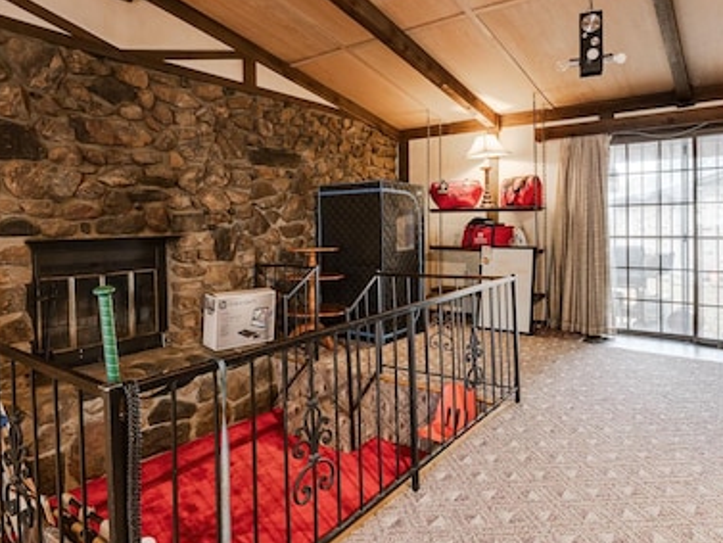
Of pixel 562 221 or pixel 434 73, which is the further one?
pixel 562 221

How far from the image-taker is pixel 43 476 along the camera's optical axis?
3.49 m

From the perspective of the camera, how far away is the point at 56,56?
10.7 feet

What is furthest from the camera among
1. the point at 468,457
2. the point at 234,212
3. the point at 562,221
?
the point at 562,221

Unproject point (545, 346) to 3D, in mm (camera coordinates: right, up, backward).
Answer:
(1778, -695, -5141)

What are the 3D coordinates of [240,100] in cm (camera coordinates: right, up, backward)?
(-109, 155, -447)

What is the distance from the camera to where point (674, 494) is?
2.50m

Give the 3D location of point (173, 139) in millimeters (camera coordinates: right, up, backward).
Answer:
(-1497, 1063, -3955)

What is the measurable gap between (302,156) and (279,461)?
2.89 metres

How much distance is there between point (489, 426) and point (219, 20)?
378 cm

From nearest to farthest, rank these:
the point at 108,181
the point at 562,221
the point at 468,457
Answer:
the point at 468,457 → the point at 108,181 → the point at 562,221

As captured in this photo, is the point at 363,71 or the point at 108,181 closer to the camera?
the point at 108,181

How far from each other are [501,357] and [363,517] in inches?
96.5

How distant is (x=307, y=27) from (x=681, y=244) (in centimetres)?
421

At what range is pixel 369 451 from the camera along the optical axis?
3869 mm

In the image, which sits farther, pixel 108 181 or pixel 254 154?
pixel 254 154

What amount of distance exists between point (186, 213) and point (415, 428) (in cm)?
255

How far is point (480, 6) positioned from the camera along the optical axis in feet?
12.4

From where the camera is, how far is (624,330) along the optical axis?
564 cm

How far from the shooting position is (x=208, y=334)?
4.13m

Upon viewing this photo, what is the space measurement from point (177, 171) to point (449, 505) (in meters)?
3.06

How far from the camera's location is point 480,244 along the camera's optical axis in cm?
573

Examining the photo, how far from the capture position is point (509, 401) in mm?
3640
